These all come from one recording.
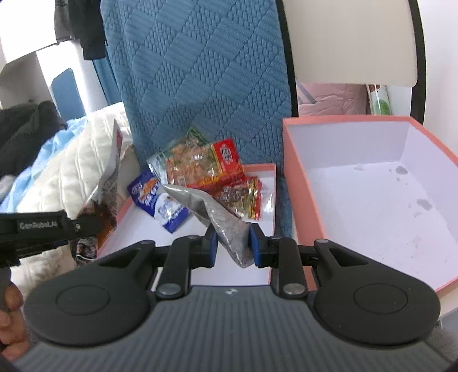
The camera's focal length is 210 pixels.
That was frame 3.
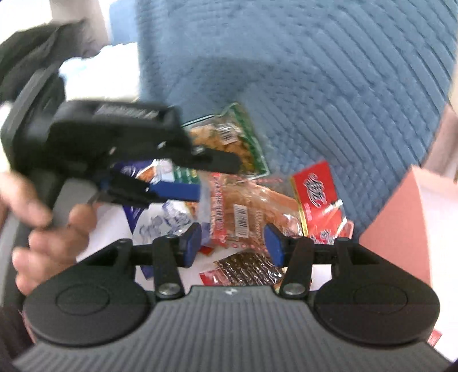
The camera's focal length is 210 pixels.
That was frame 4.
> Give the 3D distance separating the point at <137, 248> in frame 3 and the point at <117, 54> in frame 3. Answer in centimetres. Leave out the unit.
42.0
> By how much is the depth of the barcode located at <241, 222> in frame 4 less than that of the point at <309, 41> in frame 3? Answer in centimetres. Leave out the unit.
9.1
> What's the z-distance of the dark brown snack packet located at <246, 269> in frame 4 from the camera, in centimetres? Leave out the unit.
22.7
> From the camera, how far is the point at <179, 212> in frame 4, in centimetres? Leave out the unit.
26.1
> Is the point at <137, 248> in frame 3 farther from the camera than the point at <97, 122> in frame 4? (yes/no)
no
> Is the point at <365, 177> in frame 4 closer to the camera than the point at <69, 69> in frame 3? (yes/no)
yes
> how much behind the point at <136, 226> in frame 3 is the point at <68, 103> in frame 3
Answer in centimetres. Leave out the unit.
89.4
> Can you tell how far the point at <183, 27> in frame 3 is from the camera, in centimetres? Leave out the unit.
30.0
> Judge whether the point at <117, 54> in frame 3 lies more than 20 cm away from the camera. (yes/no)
yes
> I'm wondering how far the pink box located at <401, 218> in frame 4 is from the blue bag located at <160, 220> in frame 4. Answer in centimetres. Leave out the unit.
26.6
